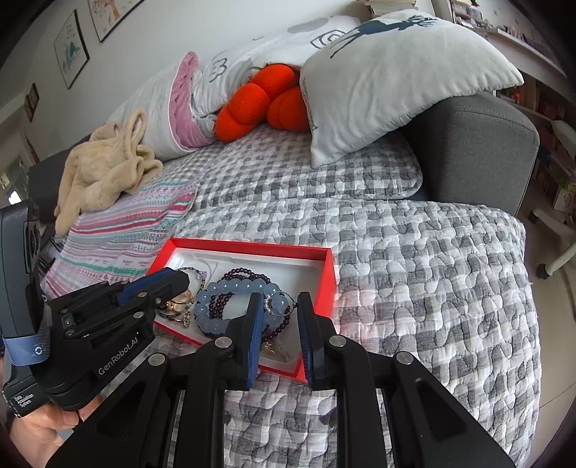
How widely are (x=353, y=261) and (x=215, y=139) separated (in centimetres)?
74.5

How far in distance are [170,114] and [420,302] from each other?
884mm

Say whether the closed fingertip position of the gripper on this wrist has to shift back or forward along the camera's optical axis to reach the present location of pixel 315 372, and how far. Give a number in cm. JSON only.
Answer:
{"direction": "back", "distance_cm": 6.2}

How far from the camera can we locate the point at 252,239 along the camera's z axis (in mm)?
272

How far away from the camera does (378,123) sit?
0.867ft

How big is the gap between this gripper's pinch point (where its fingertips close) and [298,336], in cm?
2.9

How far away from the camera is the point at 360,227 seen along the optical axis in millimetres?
237

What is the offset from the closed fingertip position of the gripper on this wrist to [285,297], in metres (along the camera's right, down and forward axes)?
(0.002, 0.002, 0.022)

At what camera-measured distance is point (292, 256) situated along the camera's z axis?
0.572ft

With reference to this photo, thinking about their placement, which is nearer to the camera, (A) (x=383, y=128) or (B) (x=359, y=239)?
(B) (x=359, y=239)

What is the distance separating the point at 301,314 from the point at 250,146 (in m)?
0.554

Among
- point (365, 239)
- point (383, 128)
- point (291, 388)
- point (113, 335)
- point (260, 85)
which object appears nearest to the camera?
point (113, 335)

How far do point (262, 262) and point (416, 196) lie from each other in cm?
25.0

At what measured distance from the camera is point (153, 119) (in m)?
0.659

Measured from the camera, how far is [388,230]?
22.2 cm

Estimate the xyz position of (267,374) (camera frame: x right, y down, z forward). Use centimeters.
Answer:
(-1.1, 10.7, 15.9)

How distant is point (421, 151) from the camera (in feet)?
0.943

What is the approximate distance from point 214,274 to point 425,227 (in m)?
0.228

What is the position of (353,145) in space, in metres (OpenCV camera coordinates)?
(0.117, -0.159, 0.322)

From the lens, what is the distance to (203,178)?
478 millimetres

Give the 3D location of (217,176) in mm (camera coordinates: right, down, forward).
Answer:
(-141, -148, 462)

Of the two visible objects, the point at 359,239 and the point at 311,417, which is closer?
the point at 311,417

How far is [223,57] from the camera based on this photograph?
1.987 feet

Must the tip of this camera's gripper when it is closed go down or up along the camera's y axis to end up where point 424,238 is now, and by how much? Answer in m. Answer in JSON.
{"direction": "up", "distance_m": 0.042}

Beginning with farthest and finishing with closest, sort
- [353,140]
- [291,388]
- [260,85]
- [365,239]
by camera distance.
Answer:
[260,85] > [353,140] > [365,239] > [291,388]

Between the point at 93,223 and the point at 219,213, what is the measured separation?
778 mm
